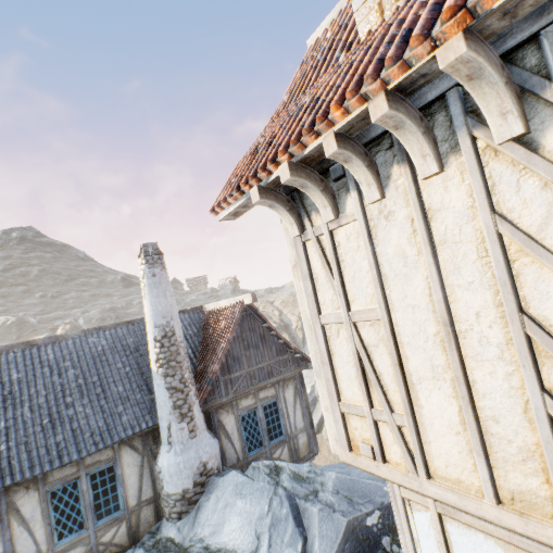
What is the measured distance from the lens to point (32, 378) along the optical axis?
9.64 meters

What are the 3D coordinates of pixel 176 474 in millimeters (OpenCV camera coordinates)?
(-2566, 5050, 9027)

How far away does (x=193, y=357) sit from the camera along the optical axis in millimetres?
11951

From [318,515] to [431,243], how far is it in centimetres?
714

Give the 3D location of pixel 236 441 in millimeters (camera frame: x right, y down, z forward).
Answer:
(-1251, 5101, 10923)

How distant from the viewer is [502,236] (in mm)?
2141

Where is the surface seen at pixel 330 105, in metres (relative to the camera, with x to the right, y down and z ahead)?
(0.38, -1.19, 2.39)

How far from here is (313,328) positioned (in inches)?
148

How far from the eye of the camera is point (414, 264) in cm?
267

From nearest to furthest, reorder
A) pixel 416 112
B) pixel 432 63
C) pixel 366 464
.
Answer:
1. pixel 432 63
2. pixel 416 112
3. pixel 366 464

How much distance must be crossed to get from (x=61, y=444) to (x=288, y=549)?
5900 mm

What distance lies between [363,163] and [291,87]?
3096 mm

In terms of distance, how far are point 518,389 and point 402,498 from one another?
2.41 metres

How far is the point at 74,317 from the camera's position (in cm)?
6291

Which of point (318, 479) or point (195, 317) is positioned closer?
point (318, 479)

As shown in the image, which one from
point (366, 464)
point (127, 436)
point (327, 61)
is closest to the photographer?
point (366, 464)

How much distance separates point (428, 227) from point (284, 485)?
819 centimetres

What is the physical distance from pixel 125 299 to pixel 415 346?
82.3m

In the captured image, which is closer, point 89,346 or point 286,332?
point 89,346

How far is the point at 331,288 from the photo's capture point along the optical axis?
348 centimetres

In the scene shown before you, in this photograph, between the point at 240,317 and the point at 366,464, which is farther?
the point at 240,317

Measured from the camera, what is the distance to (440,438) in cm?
272

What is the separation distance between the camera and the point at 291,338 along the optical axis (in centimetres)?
4999
